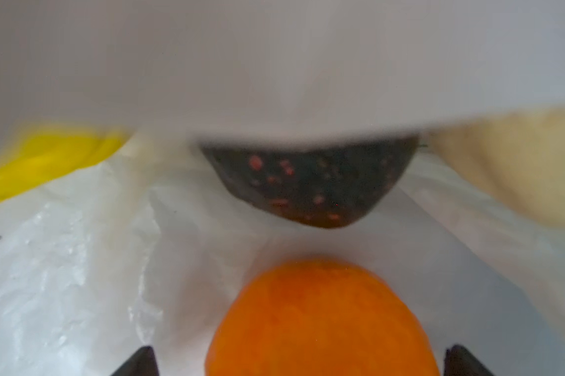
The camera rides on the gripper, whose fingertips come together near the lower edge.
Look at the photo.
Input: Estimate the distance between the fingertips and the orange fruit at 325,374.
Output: 1.9 cm.
